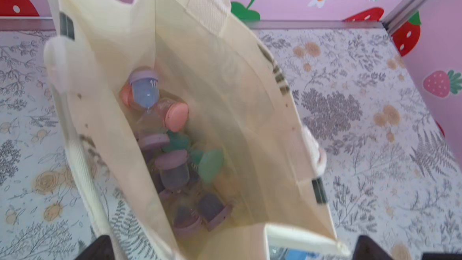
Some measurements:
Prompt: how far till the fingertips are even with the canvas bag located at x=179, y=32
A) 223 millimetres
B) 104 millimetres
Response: A

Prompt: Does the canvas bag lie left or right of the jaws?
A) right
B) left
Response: B

